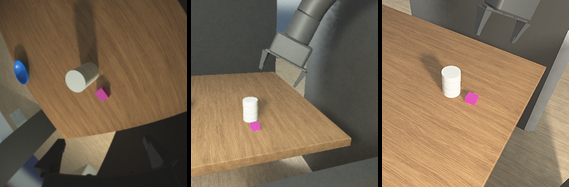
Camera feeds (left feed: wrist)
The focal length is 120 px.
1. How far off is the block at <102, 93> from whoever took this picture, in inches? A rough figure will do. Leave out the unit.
12
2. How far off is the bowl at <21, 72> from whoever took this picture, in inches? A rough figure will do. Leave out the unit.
17
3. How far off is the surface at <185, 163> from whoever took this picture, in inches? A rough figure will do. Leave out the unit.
13
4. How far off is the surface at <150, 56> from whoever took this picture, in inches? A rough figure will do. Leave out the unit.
9
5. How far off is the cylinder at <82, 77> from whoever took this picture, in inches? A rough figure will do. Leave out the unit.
9
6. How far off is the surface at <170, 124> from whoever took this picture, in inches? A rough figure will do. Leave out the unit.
23
